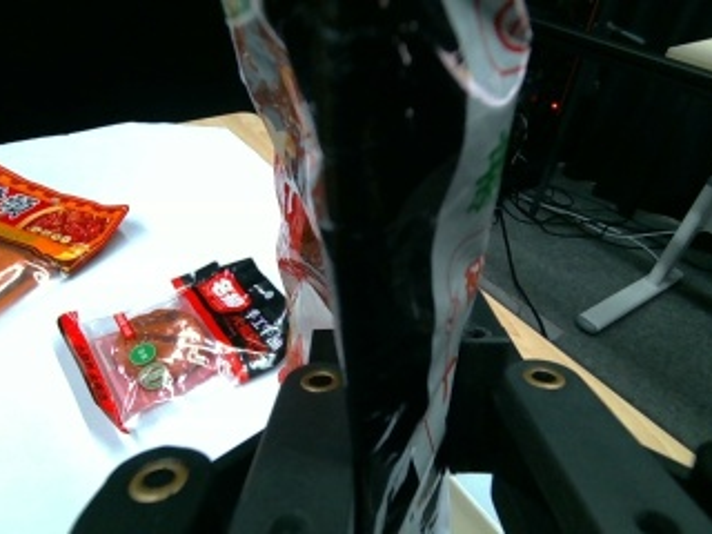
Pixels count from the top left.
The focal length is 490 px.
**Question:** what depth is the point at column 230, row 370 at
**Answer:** 34.2 centimetres.

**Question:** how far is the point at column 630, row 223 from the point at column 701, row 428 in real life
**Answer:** 91.6 centimetres.

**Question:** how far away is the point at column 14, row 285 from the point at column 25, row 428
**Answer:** 13.2 centimetres.

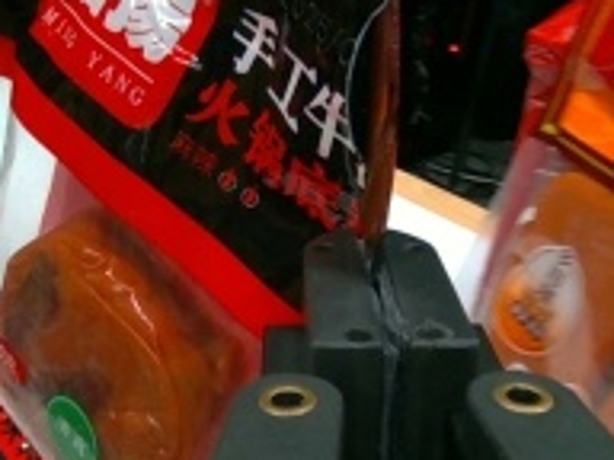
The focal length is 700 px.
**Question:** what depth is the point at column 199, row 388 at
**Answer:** 13.9 centimetres.

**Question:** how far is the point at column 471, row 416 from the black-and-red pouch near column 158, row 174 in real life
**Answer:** 8.4 centimetres.

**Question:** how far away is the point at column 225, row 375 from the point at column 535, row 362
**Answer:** 11.4 centimetres.

